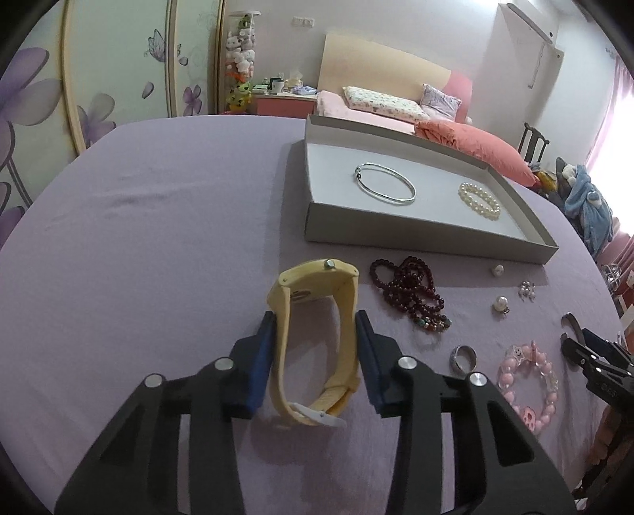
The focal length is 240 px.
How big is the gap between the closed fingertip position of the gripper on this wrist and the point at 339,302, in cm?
1.7

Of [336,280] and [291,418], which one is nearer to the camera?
[291,418]

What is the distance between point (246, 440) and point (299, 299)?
81 millimetres

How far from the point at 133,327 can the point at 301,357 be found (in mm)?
104

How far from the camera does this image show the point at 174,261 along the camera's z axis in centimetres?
14.9

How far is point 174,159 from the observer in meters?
0.237

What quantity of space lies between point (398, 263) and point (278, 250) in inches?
3.53

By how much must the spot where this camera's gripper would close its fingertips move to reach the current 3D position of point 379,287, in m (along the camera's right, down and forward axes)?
(0.043, -0.016, 0.029)

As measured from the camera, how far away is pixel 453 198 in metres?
0.268

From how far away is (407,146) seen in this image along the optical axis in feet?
1.032

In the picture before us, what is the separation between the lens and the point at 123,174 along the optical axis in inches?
8.31

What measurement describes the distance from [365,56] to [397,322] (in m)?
2.200

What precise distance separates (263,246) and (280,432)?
12.1cm

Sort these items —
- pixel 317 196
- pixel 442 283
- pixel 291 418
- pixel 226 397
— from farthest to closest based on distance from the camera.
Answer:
pixel 317 196 → pixel 442 283 → pixel 291 418 → pixel 226 397

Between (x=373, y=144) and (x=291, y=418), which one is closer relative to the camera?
(x=291, y=418)

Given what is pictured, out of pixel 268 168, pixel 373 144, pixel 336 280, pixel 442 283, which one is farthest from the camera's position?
pixel 373 144

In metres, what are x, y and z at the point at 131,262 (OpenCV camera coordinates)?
(-0.136, 0.003, 0.141)

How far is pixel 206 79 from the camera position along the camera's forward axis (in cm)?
138.1

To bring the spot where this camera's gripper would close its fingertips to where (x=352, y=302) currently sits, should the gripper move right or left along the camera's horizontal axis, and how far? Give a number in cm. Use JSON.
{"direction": "right", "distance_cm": 1.8}

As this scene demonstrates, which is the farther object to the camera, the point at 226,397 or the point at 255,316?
the point at 255,316

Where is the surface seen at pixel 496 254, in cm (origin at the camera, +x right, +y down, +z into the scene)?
(18.2, -0.4, 19.6)

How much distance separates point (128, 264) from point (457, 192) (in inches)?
14.60

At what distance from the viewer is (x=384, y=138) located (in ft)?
1.012

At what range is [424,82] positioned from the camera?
1.598 m

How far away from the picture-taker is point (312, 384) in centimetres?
11.5

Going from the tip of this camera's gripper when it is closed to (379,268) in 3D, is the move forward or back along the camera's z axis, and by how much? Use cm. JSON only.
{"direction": "forward", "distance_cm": 4.2}

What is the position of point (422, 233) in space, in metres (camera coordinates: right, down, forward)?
(0.080, -0.019, 0.171)
